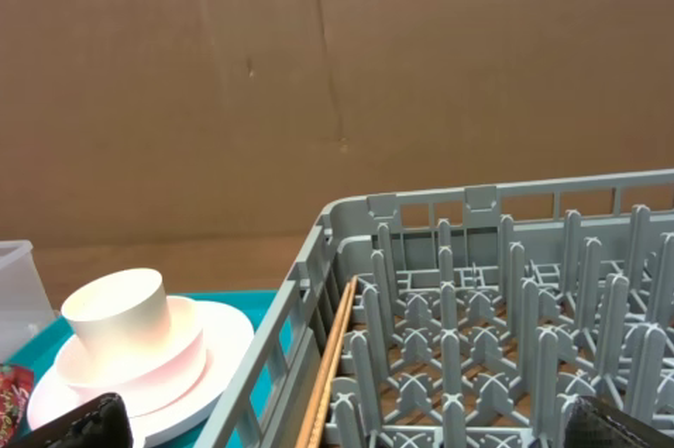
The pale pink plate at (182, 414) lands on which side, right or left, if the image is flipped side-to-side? right
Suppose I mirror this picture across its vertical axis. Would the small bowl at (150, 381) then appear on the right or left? right
